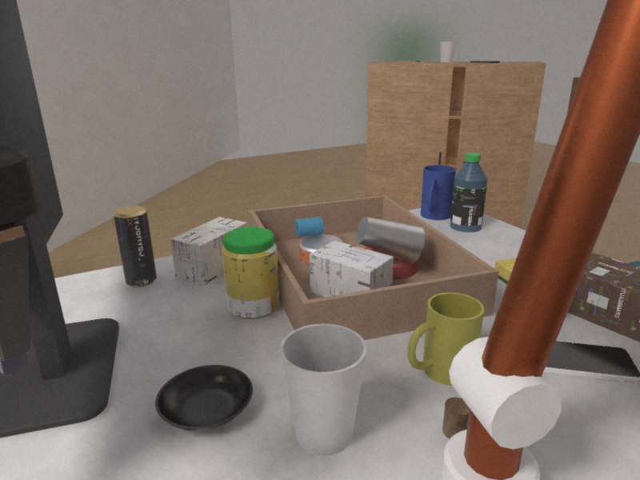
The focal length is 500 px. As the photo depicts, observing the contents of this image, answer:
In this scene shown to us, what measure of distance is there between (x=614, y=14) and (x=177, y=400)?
556mm

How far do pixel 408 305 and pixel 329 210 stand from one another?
39.2 centimetres

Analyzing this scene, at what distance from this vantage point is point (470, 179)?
1045 millimetres

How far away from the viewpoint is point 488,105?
2454 mm

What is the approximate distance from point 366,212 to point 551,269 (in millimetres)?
718

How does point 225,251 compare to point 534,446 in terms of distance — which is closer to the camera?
point 534,446

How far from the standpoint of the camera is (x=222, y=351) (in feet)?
2.251

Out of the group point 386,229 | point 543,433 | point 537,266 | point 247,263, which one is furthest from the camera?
point 386,229

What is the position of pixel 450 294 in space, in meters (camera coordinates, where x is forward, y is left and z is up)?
(0.637, -0.167, -0.069)

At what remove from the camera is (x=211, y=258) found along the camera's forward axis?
2.851 ft

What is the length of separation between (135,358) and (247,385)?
18.4 centimetres

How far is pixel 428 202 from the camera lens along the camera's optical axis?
111.4 cm

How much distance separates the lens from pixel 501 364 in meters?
0.407

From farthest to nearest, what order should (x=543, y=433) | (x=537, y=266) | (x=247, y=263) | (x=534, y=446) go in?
(x=247, y=263) > (x=534, y=446) > (x=543, y=433) > (x=537, y=266)

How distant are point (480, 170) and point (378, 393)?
2.025ft

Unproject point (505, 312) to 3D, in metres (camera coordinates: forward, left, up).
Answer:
(0.404, -0.150, -0.059)

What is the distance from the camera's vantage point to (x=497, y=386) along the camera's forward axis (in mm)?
403

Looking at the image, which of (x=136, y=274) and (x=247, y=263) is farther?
(x=136, y=274)

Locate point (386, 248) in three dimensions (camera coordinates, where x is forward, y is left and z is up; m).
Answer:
(0.839, -0.112, -0.014)

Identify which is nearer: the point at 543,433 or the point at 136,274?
the point at 543,433

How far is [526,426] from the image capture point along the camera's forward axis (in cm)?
40.7

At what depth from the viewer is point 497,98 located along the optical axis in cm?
245.3

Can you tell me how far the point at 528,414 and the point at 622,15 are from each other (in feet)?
0.979
